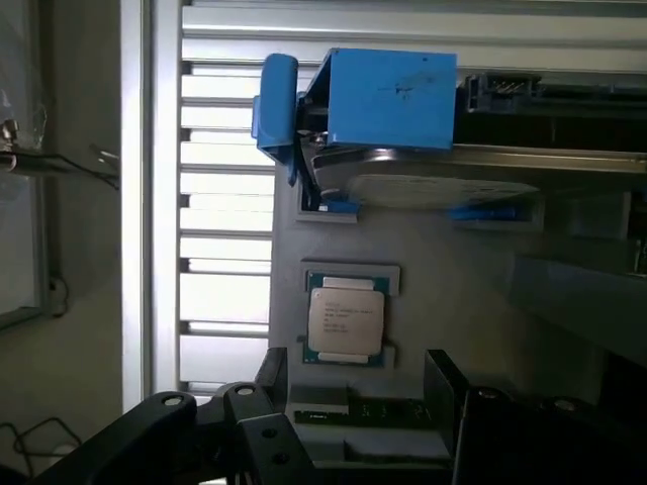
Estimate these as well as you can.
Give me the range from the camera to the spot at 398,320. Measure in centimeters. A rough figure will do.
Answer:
24
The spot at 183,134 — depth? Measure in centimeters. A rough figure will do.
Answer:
24
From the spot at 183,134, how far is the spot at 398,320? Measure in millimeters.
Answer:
173
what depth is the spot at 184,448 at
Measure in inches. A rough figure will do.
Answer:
4
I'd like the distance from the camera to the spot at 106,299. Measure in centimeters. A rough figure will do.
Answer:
108
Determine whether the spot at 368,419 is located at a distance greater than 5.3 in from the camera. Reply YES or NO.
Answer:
YES
